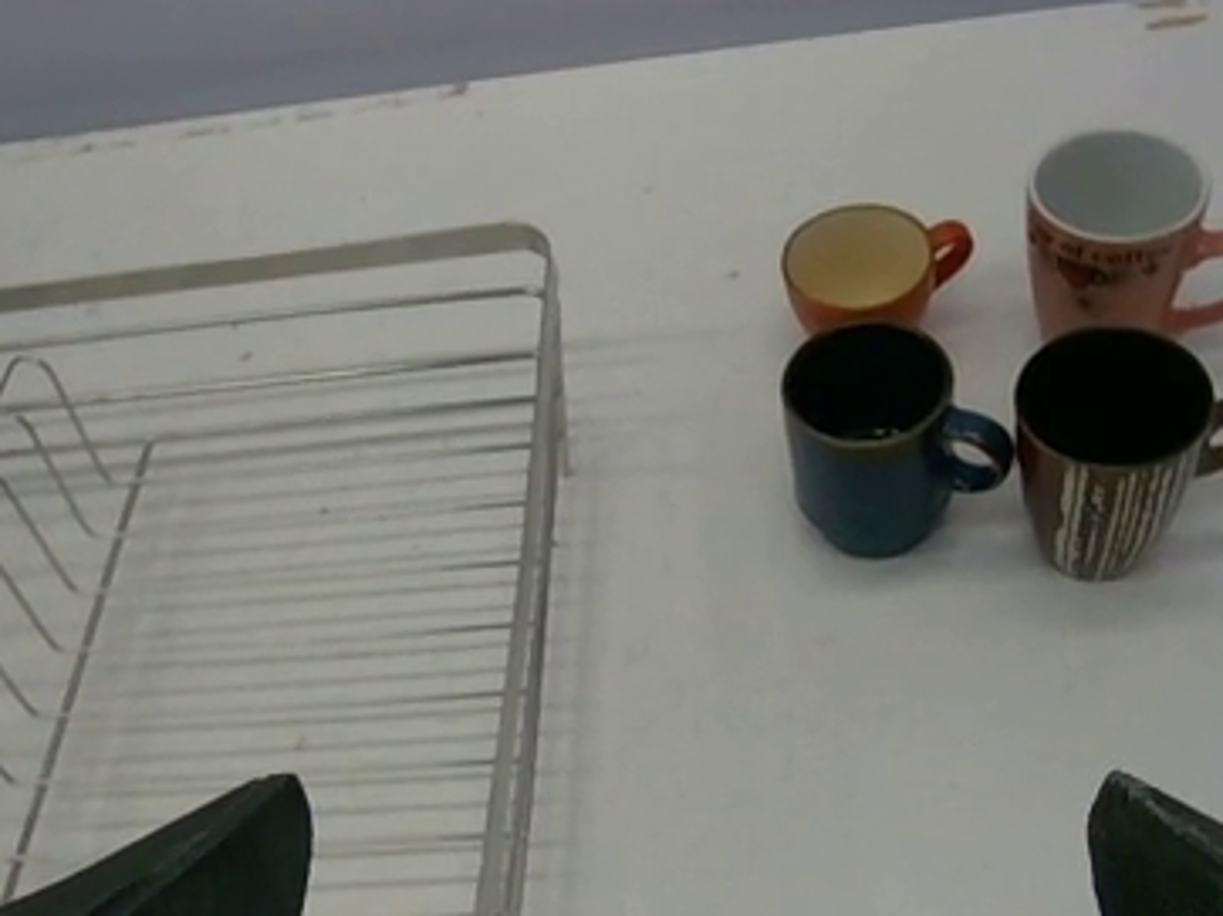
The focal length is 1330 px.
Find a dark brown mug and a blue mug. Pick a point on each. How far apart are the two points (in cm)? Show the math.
Dark brown mug: pixel (1119, 410), depth ≈ 49.7 cm
Blue mug: pixel (910, 427), depth ≈ 52.4 cm
Offset across the image ≈ 7.5 cm
Depth offset = 52.4 - 49.7 = 2.7 cm
Straight-line distance = √(offset across the image² + depth offset²) = √(7.5² + 2.7²) = 8.0 cm
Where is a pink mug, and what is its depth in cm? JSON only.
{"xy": [1119, 231], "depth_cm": 53.6}
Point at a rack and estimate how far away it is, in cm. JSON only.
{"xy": [76, 556], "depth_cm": 60.7}
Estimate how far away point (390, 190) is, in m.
0.724
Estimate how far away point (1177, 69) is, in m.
0.686
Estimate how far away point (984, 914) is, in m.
0.453
